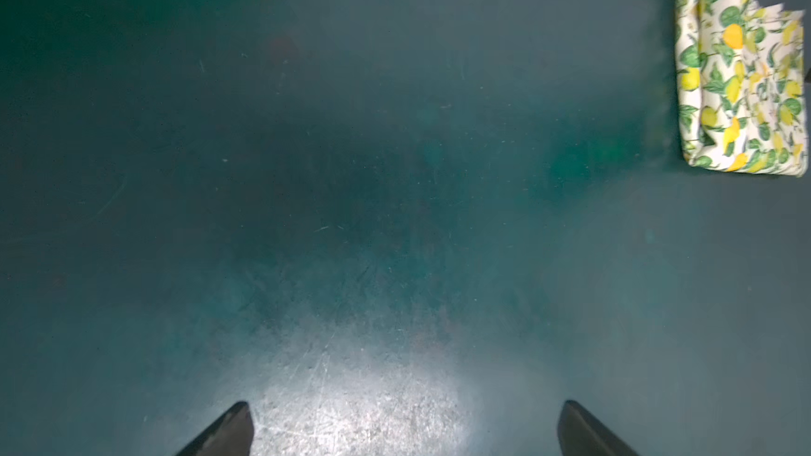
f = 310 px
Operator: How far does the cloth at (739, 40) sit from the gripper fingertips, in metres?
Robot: about 0.437m
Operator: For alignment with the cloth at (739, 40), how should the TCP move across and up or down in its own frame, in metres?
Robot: 0.319m to the right / 0.117m up
